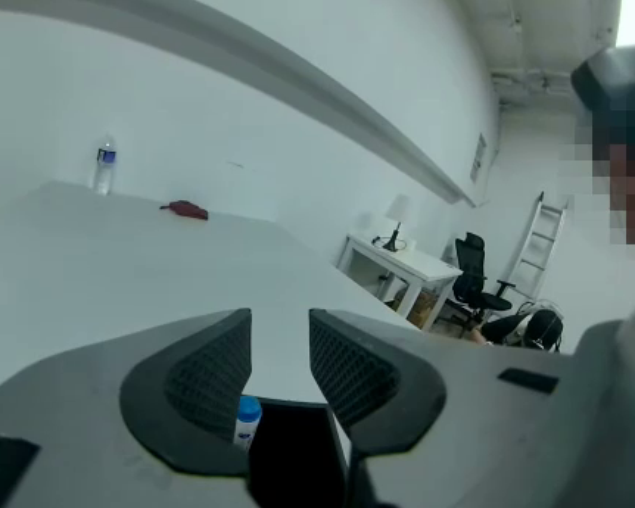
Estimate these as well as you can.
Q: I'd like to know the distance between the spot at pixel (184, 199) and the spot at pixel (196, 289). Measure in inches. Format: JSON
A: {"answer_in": 20.3}
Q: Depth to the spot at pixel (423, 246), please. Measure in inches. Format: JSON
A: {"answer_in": 86.5}
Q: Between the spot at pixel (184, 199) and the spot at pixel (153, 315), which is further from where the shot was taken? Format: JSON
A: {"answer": "spot at pixel (184, 199)"}
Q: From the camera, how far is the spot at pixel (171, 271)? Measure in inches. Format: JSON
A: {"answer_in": 15.5}
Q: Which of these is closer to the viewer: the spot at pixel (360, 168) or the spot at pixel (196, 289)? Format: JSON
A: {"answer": "spot at pixel (196, 289)"}
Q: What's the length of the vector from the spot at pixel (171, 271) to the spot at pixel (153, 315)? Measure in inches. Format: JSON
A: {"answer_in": 5.2}
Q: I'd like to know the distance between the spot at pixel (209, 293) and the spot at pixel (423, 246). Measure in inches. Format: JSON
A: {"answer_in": 86.6}
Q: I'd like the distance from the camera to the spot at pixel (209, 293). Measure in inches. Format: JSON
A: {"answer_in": 15.7}
